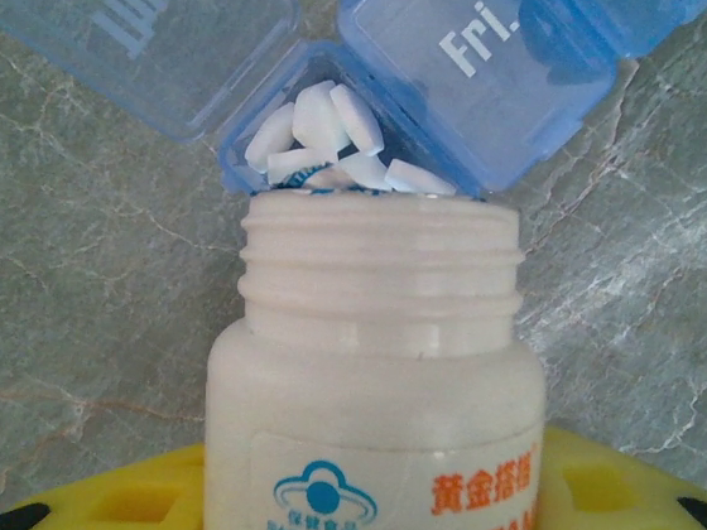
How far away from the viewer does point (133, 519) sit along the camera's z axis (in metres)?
0.07

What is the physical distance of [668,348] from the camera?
0.372 ft

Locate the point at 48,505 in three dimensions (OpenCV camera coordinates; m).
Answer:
(-0.040, 0.031, 0.064)

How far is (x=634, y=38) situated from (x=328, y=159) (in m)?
0.05

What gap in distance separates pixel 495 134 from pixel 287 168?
3.5cm

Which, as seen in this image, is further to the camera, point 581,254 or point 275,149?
point 581,254

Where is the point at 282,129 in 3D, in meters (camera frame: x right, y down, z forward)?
(-0.012, -0.023, 0.085)

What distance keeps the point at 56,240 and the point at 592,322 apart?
118mm

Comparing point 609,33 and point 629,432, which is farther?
point 629,432

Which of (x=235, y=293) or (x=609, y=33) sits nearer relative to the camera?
(x=609, y=33)

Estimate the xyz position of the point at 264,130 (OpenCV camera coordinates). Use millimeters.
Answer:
(-15, -23, 86)

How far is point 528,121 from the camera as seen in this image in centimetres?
7.8

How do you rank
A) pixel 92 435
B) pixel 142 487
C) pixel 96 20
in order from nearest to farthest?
pixel 142 487 → pixel 96 20 → pixel 92 435

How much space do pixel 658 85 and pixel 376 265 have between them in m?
0.08

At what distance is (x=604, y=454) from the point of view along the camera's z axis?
7.2 centimetres

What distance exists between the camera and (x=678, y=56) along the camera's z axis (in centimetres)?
9.7

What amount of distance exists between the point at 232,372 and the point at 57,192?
2.66 inches

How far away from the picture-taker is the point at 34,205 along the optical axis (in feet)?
0.33

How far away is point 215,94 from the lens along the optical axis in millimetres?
97

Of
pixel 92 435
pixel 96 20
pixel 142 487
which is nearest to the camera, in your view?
pixel 142 487

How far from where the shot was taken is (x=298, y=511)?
55 millimetres

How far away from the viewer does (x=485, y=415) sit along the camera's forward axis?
55 millimetres

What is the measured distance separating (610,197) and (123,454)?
125mm
